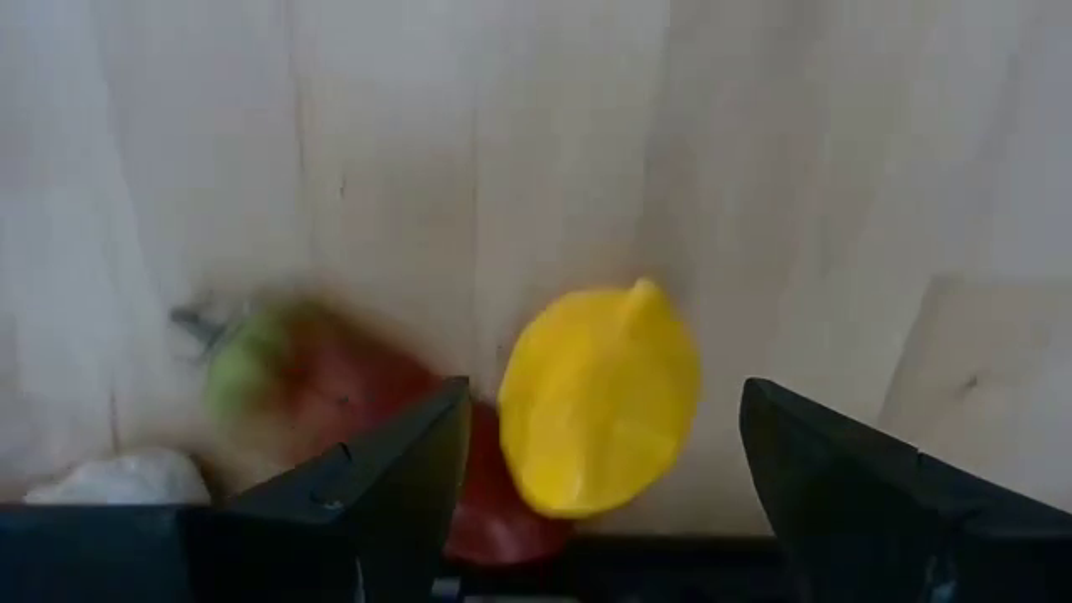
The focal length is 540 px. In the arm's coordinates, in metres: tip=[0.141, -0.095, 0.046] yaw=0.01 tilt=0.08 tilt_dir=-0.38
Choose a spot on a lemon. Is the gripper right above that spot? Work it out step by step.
Lemon: at (598, 402)
Going straight down, the gripper lands at: (576, 354)
Error right in the picture ≈ 0.005 m
Error up in the picture ≈ -0.010 m
Picture right, in the arm's axes = (cos(yaw), sin(yaw)) = (cos(0.01), sin(0.01)) = (1.000, 0.010)
Picture up, in the arm's axes = (-sin(yaw), cos(yaw)) = (-0.010, 1.000)
Move = error right * picture right + error up * picture up = 0.005 * (1.000, 0.010) + (-0.010) * (-0.010, 1.000) = (0.005, -0.010) m
Target = tip + move = (0.141, -0.095) + (0.005, -0.010) = (0.146, -0.105) m
Length of the move = sqrt(0.005^2 + (-0.010)^2) = 0.011 m
Lined up (within 0.02 m)? 0.011 < 0.02, so yes
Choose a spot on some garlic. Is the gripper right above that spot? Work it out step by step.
Garlic: at (116, 478)
Going straight down, the gripper lands at: (576, 354)
Error right in the picture ≈ -0.130 m
Error up in the picture ≈ -0.045 m
Picture right, in the arm's axes = (cos(yaw), sin(yaw)) = (cos(0.01), sin(0.01)) = (1.000, 0.010)
Picture up, in the arm's axes = (-sin(yaw), cos(yaw)) = (-0.010, 1.000)
Move = error right * picture right + error up * picture up = -0.130 * (1.000, 0.010) + (-0.045) * (-0.010, 1.000) = (-0.130, -0.046) m
Target = tip + move = (0.141, -0.095) + (-0.130, -0.046) = (0.011, -0.141) m
Length of the move = sqrt((-0.130)^2 + (-0.046)^2) = 0.138 m
Lined up (within 0.02 m)? 0.138 >= 0.02, so no
